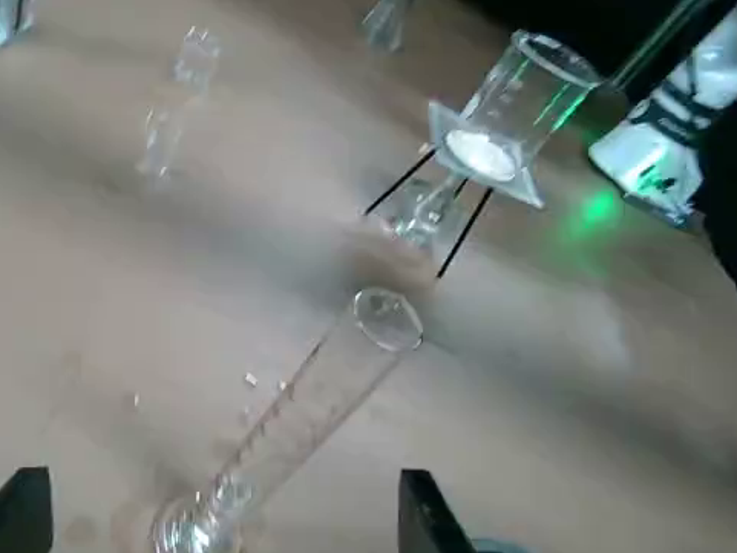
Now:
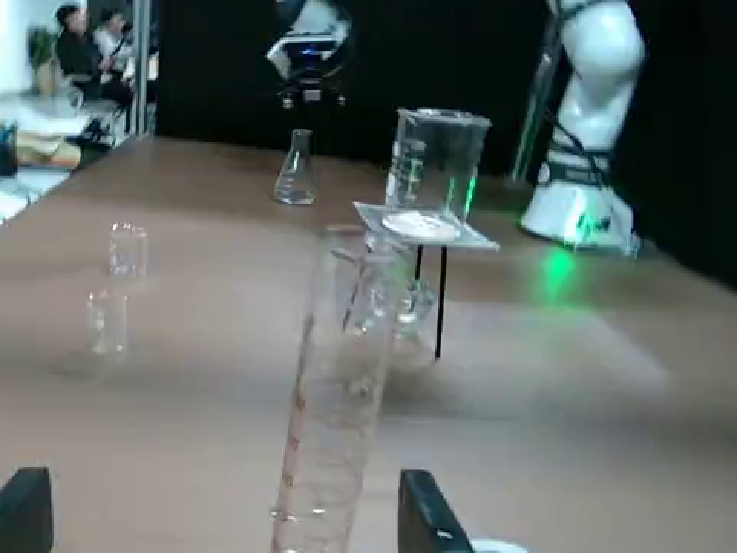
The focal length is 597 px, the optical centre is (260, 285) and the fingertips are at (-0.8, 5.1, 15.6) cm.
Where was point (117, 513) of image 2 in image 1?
[122, 340]
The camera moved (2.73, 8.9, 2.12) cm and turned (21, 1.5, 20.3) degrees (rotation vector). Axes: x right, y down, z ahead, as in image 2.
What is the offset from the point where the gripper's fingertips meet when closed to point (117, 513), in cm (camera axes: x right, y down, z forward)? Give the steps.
In image 1: (122, 340)
Lens distortion: small
Without the rotation = (122, 340) rotated by (-21, -1.5, -20.3) degrees = (161, 632)
Disparity in y = 632 - 513 = 119 px
Pixels from centre = 632 - 285 = 347 px
Depth = (focal length * move down - pixels from centre * move ahead) / disparity = (597 * 8.9 - 347 * 2.12) / 119 = (5313.3 - 735.64) / 119 = 4577.66 / 119 = 38.5 cm
Right of the camera ≈ -9.3 cm
Down from the camera ≈ 14.8 cm
From the fingertips = (right, down, depth) - fingertips = (-9.3, 14.8, 38.5) - (-0.8, 5.1, 15.6) = (-8.5, 9.7, 22.9) cm
Between the fingers? no
